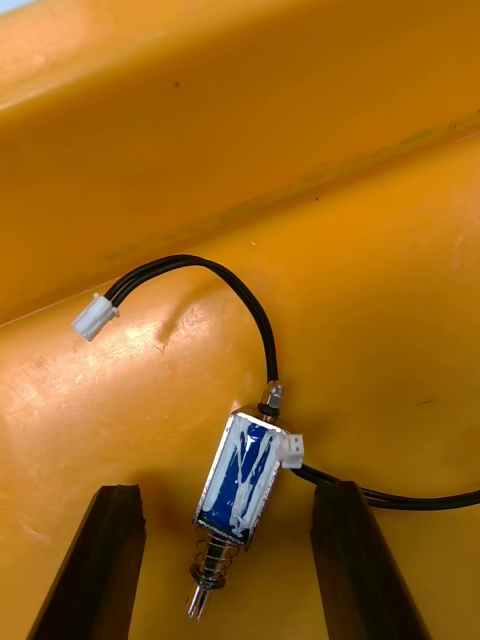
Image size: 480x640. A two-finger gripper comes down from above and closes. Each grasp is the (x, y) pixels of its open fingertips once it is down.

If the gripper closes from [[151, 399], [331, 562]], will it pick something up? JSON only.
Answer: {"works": true}

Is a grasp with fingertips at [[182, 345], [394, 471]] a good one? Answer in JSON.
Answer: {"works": false, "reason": "slips"}

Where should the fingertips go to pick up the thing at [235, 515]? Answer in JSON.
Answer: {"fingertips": [[170, 436], [306, 525]]}

